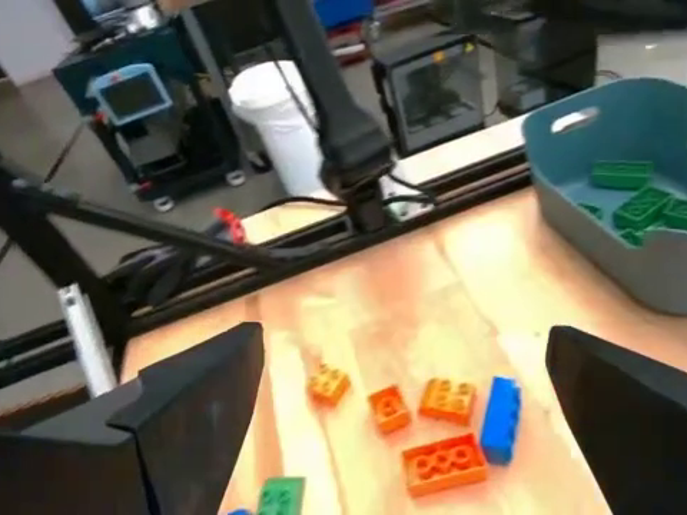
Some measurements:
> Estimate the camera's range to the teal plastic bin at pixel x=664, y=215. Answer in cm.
Estimated at 49.5cm.
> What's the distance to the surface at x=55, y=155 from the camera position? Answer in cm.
Estimated at 372.2cm.
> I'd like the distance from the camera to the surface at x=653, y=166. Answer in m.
The surface at x=653, y=166 sits about 0.562m away.
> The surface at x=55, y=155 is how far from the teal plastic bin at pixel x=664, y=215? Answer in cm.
Straight line: 420.8cm.
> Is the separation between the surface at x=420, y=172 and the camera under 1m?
yes
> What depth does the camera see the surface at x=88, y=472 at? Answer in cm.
Its depth is about 5.0cm.
